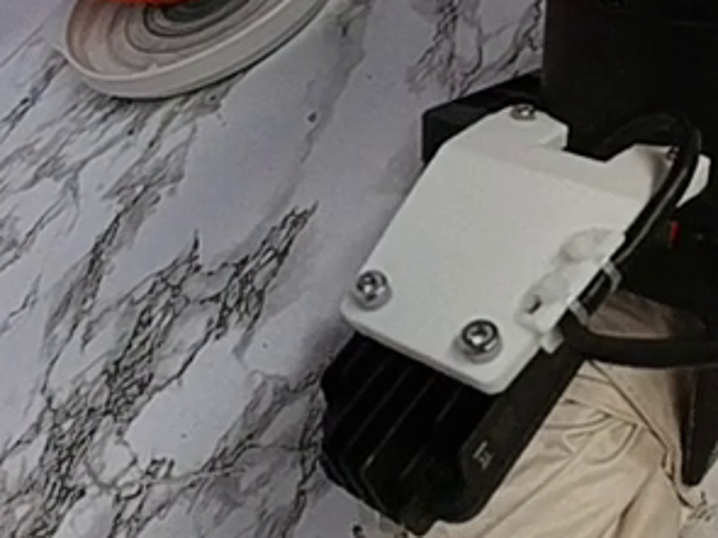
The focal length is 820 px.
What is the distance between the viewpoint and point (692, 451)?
200 mm

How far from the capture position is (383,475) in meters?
0.134

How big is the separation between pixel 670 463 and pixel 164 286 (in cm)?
23.1

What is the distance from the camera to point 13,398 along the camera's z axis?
34.9 centimetres

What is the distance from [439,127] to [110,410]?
0.205 m

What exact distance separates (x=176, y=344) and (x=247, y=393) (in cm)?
4.4

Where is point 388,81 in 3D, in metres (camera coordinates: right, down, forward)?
(0.013, -0.088, 0.381)

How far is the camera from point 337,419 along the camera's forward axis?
5.63 inches

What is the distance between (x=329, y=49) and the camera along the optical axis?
0.412 meters

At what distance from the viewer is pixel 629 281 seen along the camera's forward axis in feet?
0.570

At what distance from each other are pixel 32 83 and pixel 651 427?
451mm

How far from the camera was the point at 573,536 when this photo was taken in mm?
188

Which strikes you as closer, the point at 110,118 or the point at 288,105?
the point at 288,105

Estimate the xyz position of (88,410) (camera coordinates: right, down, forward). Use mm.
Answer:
(-114, 60, 331)

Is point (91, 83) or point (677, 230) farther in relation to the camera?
point (91, 83)

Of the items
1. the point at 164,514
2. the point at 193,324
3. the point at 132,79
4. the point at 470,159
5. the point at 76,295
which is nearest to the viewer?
the point at 470,159

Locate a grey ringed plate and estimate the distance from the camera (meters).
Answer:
(215, 6), 0.456 meters

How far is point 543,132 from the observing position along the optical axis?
0.167m
